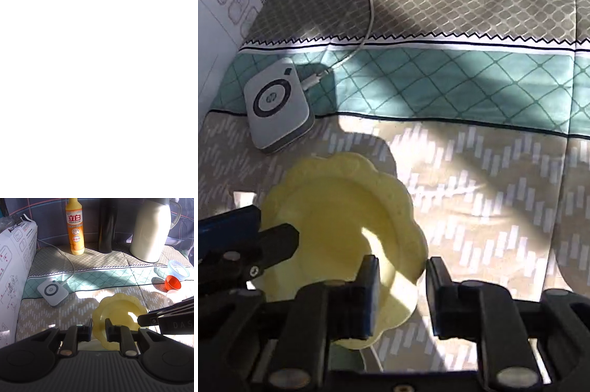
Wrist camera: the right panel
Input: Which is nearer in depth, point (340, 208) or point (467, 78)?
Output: point (340, 208)
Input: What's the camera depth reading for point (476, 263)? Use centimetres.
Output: 24.7
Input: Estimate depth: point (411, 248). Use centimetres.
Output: 16.2
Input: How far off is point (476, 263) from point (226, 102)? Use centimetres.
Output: 31.6
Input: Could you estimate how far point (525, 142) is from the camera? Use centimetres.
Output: 27.0
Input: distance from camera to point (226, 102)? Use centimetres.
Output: 39.3
